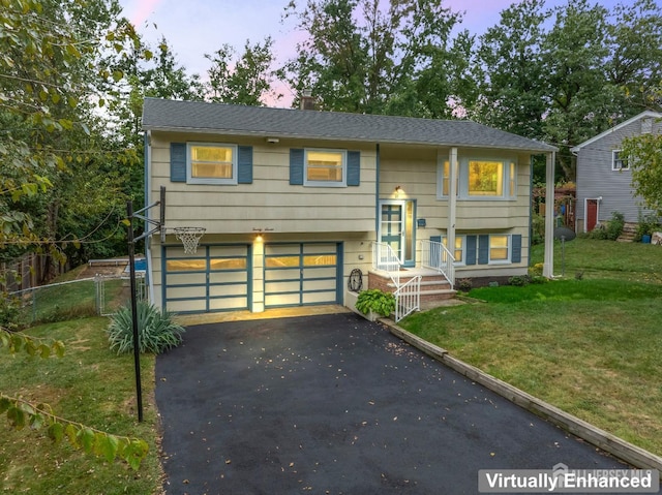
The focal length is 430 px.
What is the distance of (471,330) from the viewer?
9.66 m

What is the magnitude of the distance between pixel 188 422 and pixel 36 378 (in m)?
3.42

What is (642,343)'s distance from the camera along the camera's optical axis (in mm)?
8352

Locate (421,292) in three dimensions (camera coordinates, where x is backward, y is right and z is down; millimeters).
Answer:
(-12383, 2590, 1302)

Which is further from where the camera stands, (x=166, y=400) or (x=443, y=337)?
(x=443, y=337)

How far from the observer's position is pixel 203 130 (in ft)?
35.6

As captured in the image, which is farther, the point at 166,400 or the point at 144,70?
the point at 144,70

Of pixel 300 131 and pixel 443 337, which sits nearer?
pixel 443 337

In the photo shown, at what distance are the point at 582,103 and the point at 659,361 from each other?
1001 inches

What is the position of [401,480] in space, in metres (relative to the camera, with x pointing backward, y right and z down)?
(-4.80, 0.79, 2.58)

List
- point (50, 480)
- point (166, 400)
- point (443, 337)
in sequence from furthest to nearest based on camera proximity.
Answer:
point (443, 337) → point (166, 400) → point (50, 480)

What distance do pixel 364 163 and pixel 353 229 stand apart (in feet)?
6.50

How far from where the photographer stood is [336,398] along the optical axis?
701 cm

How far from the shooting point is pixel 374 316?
38.5ft

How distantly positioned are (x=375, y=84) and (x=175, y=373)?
24.5 metres

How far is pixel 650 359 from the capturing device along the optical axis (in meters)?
7.65

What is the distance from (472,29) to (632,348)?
94.4 feet

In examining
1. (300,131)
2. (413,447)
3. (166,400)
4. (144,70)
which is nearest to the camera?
(413,447)

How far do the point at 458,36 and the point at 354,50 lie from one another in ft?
25.6

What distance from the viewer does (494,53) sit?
31625 mm

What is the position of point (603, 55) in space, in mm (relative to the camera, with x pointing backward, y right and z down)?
(-28031, 17655, -12462)

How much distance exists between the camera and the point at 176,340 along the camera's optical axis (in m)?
9.65

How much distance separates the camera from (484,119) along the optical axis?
32.2 m
